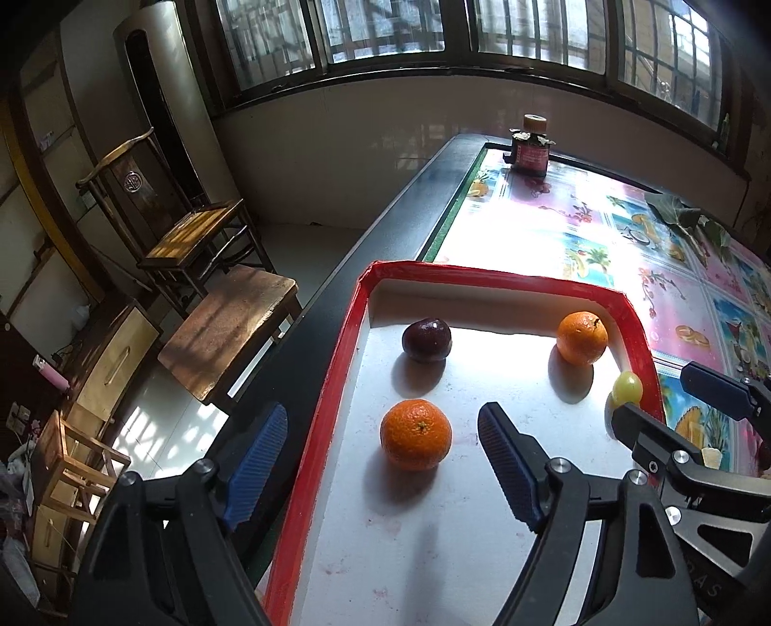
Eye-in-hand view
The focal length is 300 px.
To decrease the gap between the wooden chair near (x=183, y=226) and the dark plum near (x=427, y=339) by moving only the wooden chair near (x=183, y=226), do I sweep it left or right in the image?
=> right
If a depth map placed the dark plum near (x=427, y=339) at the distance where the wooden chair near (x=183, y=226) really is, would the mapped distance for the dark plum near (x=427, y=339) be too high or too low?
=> too high
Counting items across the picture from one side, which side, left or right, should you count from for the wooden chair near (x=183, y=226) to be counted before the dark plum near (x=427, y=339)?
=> left
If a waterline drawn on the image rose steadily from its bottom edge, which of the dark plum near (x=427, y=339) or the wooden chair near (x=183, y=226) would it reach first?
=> the dark plum
